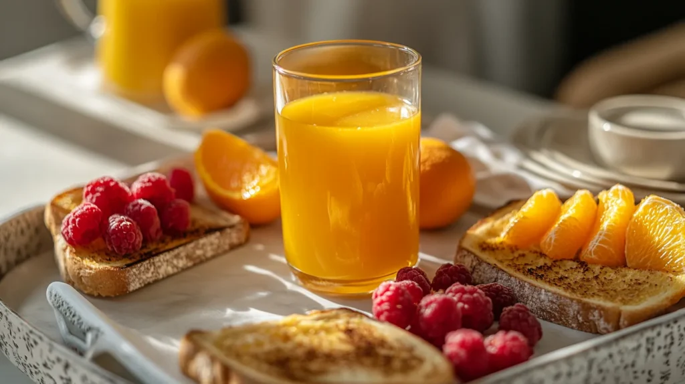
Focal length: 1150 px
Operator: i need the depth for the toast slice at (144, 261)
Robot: Approximately 55.0 centimetres.
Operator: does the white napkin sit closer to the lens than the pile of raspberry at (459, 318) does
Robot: No.
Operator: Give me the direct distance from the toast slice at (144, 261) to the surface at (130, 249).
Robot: Approximately 0.9 centimetres.
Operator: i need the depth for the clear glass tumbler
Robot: Approximately 52.4 centimetres.
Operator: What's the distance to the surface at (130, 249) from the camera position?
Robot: Approximately 55.1 centimetres.
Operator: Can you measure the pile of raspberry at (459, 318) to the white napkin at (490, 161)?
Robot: Approximately 18.7 centimetres.
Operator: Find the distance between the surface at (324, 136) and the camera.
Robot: Approximately 52.2 centimetres.
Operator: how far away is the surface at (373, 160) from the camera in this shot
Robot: Approximately 52.6 centimetres.
